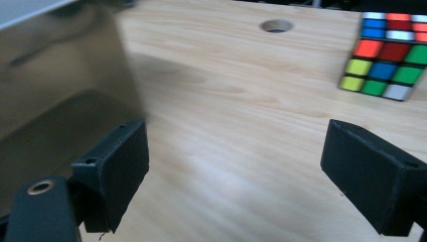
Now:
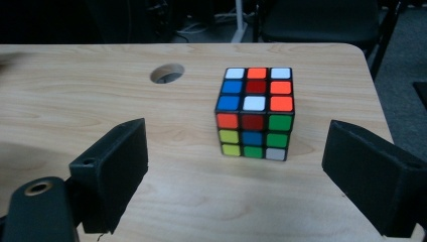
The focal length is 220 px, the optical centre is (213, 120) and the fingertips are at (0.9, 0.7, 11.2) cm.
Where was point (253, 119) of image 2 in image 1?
[396, 49]
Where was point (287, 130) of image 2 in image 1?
[424, 64]
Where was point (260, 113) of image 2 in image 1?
[406, 42]
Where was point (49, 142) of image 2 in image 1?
[178, 59]
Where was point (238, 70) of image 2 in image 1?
[378, 14]
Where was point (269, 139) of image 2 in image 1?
[399, 73]
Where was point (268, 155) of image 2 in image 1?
[387, 93]
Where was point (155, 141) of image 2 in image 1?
[273, 71]
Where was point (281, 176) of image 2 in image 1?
[395, 111]
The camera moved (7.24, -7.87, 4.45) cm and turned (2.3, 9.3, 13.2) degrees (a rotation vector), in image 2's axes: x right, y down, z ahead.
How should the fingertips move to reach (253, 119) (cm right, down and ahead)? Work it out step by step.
Same point in image 1: (396, 49)
Lens distortion: small
Corrected for the turn = (396, 49) rotated by (-2.3, -9.3, -13.2) degrees = (324, 34)
Shift in y = 34 - 119 = -85 px
Pixels from centre = 34 - 120 = -86 px
Depth = (focal length · move down - pixels from centre · move ahead) / shift = (220 · (-7.87) - (-86) · 4.45) / (-85) = (-1731.4 - (-382.7)) / (-85) = -1348.7 / (-85) = 15.9 cm
Right of the camera = (x - centre x) · depth / focal length = (253 - 213) · 15.9 / 220 = 2.9 cm
Down from the camera = (y - centre y) · depth / focal length = (119 - 120) · 15.9 / 220 = -0.1 cm
Offset = (right, down, depth) - fingertips = (2.9, -0.1, 15.9) - (0.9, 0.7, 11.2) = (2.0, -0.8, 4.7) cm
If I closed now, would that point be between the fingertips? no
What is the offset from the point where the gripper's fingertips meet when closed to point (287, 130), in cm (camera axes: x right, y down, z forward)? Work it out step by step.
Same point in image 1: (424, 64)
Lens distortion: small
Corrected for the turn = (424, 64) rotated by (-2.3, -9.3, -13.2) degrees = (348, 43)
Shift in y = 43 - 130 = -87 px
Pixels from centre = 43 - 120 = -77 px
Depth = (focal length · move down - pixels from centre · move ahead) / shift = (220 · (-7.87) - (-77) · 4.45) / (-87) = (-1731.4 - (-342.65)) / (-87) = -1388.75 / (-87) = 16.0 cm
Right of the camera = (x - centre x) · depth / focal length = (287 - 213) · 16.0 / 220 = 5.4 cm
Down from the camera = (y - centre y) · depth / focal length = (130 - 120) · 16.0 / 220 = 0.7 cm
Offset = (right, down, depth) - fingertips = (5.4, 0.7, 16.0) - (0.9, 0.7, 11.2) = (4.5, 0.0, 4.8) cm
If I closed now, would that point be between the fingertips? no
